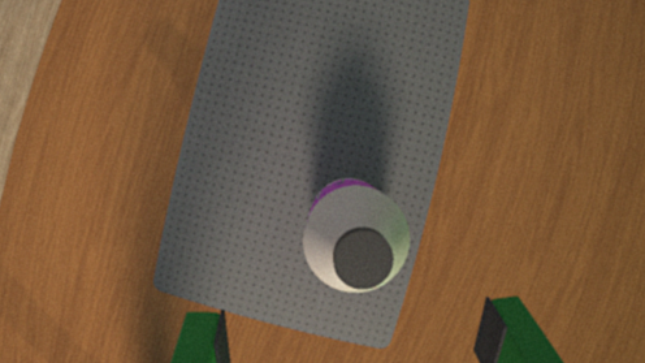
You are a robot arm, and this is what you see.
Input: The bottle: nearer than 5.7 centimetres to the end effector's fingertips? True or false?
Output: false
